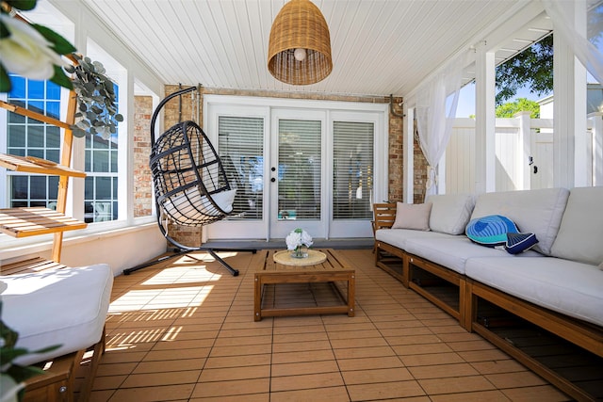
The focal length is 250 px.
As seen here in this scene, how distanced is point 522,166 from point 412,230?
2.62 meters

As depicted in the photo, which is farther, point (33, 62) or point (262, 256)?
point (262, 256)

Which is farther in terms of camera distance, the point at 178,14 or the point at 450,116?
the point at 450,116

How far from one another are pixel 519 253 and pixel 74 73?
2.95m

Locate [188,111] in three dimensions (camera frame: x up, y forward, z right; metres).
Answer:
(1.31, 3.73, -1.65)

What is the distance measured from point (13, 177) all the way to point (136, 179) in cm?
132

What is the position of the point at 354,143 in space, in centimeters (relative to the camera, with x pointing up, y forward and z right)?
(94, 416, 87)

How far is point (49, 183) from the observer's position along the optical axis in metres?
2.30

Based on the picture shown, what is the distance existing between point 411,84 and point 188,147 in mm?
3188

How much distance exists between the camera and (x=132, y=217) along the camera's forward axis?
9.68ft

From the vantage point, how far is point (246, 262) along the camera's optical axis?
3090 millimetres

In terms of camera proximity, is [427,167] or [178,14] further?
[427,167]

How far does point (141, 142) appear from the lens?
3.42 meters

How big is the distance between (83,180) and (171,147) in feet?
2.49

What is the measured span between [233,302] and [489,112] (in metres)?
2.98

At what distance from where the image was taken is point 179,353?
1323mm

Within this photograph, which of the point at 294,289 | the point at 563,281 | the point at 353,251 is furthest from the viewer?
the point at 353,251

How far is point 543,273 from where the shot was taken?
1.20 m

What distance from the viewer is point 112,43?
102 inches

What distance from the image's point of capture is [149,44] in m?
2.78

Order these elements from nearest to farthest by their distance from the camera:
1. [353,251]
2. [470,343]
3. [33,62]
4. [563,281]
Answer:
1. [33,62]
2. [563,281]
3. [470,343]
4. [353,251]

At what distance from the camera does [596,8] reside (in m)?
1.62

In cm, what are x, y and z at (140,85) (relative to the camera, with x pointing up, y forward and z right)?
(145, 318, -201)
